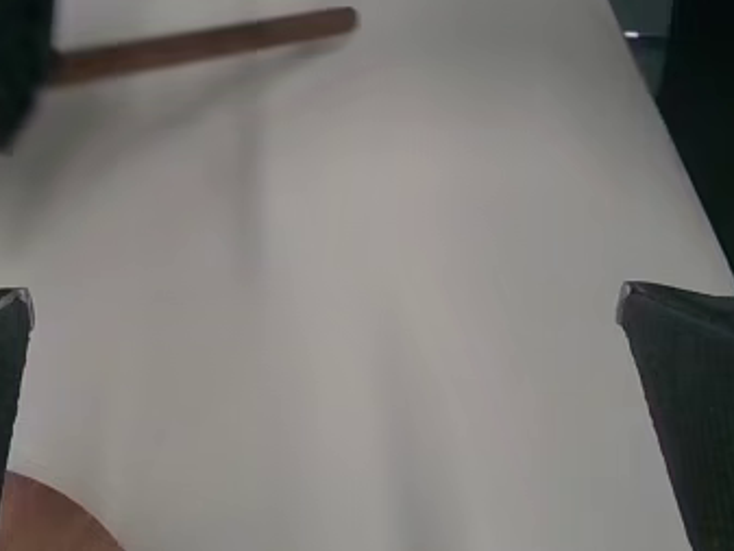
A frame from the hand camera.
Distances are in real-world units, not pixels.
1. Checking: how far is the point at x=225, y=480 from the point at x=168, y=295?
approx 2.8 inches
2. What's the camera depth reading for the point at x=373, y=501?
Close to 8.7 inches.
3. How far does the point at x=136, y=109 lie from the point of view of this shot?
The depth is 13.5 inches.
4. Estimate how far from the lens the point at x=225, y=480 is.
I'd say 8.9 inches.
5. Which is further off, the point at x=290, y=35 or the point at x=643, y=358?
The point at x=290, y=35 is further away.
